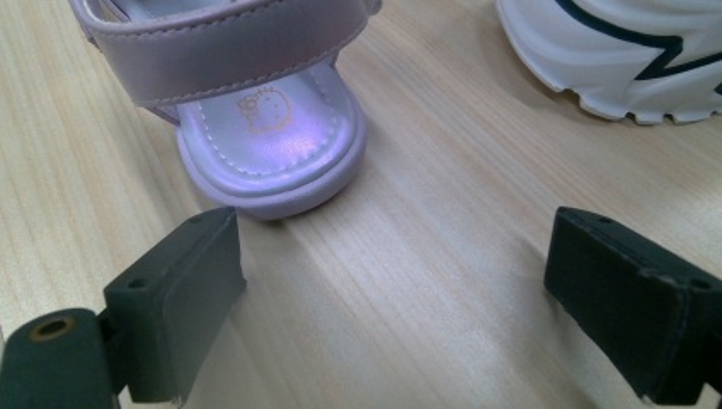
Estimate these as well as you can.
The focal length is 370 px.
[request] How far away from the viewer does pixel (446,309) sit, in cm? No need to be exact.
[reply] 10 cm
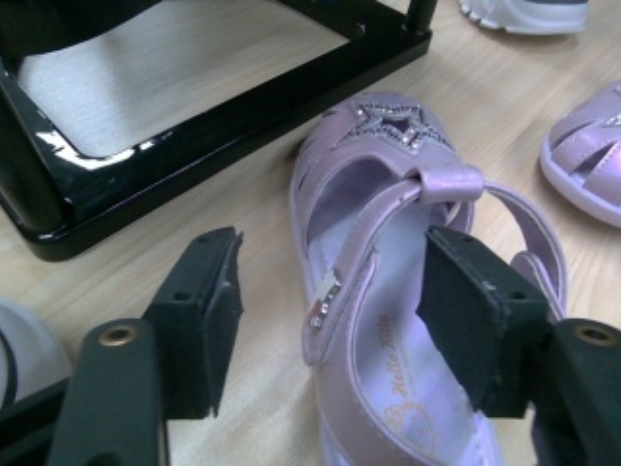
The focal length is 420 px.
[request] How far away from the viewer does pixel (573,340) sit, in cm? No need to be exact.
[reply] 7 cm
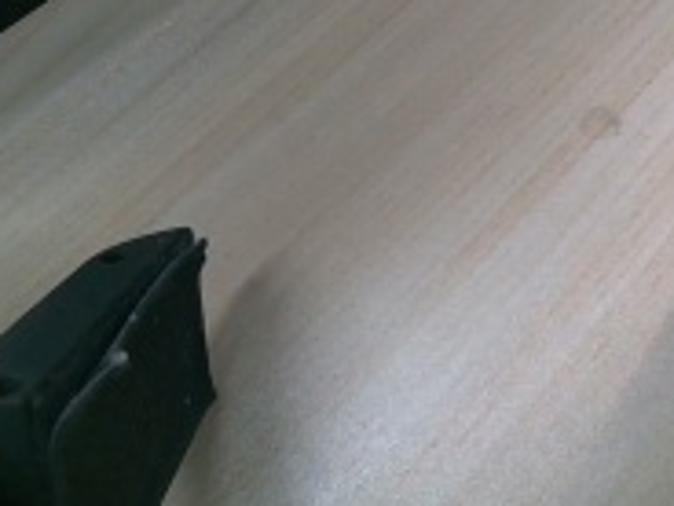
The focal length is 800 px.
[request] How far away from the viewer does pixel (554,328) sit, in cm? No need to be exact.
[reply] 10 cm
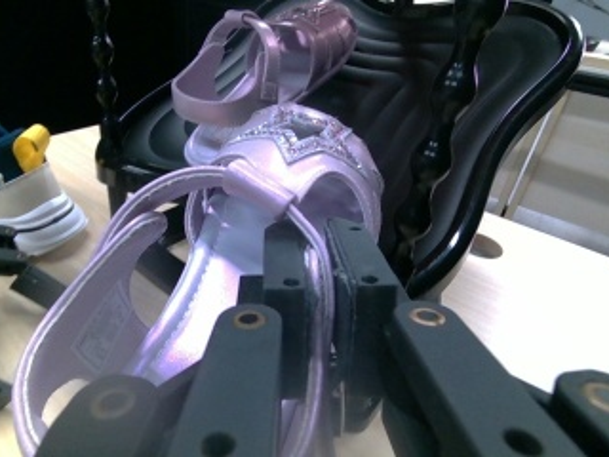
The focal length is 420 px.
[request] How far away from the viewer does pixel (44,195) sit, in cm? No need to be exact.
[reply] 34 cm
